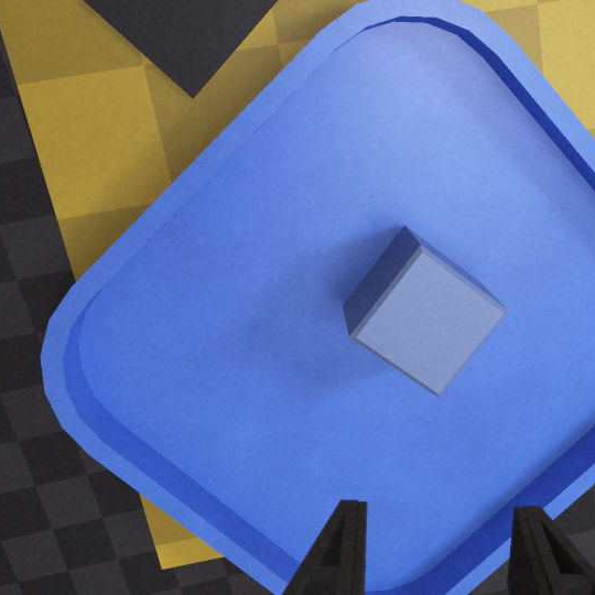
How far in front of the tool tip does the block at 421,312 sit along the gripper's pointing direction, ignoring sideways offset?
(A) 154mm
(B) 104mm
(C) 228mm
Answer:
(B)
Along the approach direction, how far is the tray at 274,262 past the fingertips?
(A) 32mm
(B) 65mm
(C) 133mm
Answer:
(C)
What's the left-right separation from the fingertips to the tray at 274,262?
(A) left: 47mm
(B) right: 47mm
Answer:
(A)
